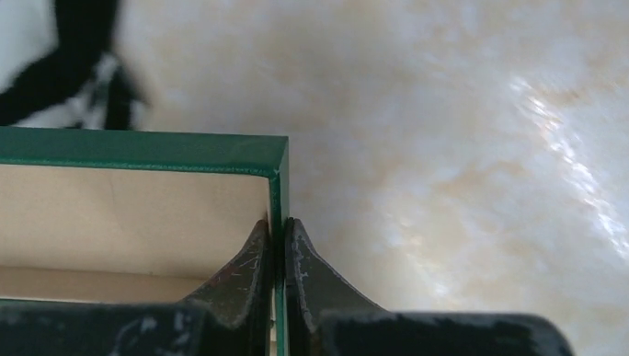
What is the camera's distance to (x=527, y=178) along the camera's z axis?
23.7 cm

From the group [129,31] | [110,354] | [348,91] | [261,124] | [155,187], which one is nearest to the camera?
[110,354]

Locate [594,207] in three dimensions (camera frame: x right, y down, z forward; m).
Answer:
(0.155, 0.016, 0.229)

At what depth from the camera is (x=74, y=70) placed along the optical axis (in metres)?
0.286

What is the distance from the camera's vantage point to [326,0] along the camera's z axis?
0.830ft

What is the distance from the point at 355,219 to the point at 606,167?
145mm

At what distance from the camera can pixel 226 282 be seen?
85 millimetres

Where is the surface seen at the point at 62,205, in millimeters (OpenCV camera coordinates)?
(-95, 10, 144)

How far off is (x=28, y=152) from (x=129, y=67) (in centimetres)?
21.4

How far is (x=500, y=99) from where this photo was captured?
233mm

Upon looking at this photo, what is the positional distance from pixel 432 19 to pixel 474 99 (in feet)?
0.174

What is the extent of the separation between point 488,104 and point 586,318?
0.453 feet

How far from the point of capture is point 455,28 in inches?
9.18

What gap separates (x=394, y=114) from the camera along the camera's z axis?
254mm

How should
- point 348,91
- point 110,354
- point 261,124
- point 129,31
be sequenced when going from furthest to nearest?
1. point 129,31
2. point 261,124
3. point 348,91
4. point 110,354

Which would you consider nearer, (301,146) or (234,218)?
(234,218)

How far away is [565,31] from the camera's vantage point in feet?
0.713

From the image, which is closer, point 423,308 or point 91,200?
point 91,200

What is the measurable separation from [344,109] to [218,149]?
15.3 cm

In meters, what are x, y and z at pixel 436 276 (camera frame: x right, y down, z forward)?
(0.079, 0.064, 0.265)

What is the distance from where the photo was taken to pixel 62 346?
30 millimetres

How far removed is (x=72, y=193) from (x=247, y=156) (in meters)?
0.074

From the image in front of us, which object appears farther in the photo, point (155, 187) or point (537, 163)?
point (537, 163)
